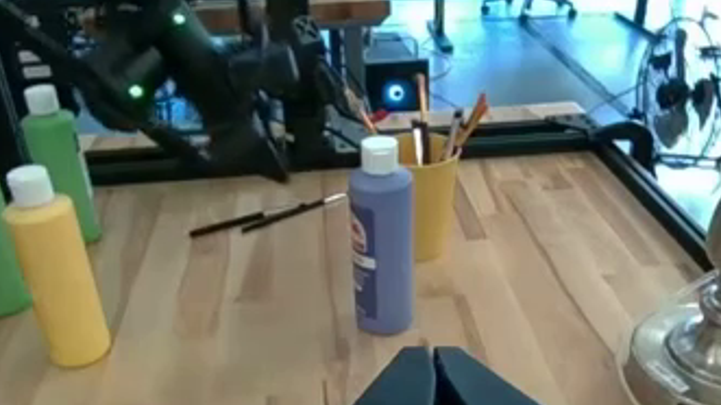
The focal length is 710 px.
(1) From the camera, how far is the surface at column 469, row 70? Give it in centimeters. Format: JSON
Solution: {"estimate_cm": 374.3}
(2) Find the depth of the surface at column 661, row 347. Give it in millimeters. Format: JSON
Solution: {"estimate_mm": 497}
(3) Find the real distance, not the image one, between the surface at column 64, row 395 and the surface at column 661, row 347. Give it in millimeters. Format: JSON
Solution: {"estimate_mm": 447}
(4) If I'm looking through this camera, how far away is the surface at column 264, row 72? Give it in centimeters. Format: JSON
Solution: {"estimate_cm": 69.7}
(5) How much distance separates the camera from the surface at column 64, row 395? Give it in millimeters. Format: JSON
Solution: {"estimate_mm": 536}
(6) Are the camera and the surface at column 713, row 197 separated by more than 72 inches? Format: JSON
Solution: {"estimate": true}
